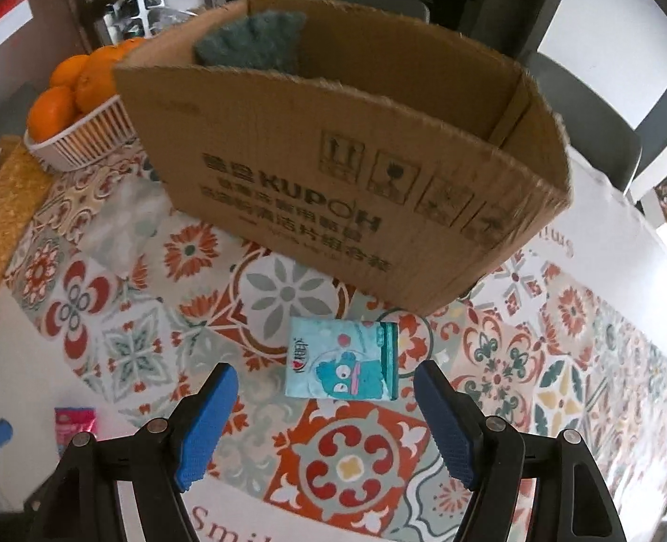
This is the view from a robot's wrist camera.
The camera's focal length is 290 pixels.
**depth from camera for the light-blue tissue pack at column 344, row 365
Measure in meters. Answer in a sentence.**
It's roughly 0.171 m from the lens.

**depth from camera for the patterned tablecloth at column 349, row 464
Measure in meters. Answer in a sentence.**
It's roughly 0.170 m from the lens.

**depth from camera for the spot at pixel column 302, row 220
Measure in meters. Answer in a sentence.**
It's roughly 0.162 m from the lens.

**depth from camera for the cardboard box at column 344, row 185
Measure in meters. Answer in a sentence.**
It's roughly 0.122 m from the lens.

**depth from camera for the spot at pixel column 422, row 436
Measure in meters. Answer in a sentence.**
It's roughly 0.181 m from the lens.

